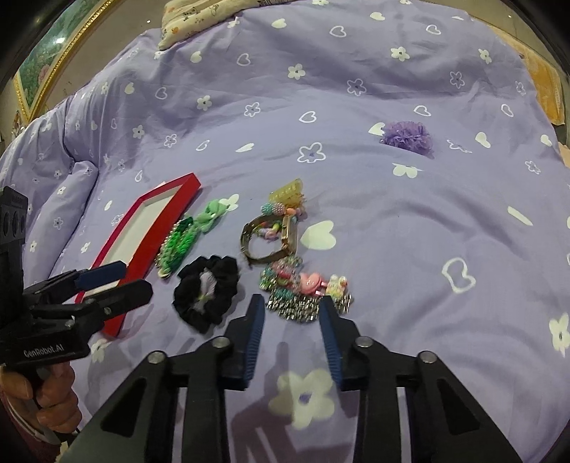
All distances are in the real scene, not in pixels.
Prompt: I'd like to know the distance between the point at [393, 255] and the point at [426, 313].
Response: 60 mm

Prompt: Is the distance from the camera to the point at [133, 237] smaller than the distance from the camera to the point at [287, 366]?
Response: nope

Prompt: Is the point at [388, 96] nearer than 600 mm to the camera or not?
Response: yep

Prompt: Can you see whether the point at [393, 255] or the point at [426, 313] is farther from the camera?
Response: the point at [393, 255]

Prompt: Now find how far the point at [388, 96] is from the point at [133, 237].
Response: 585 mm

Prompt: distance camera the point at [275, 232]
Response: 229 mm

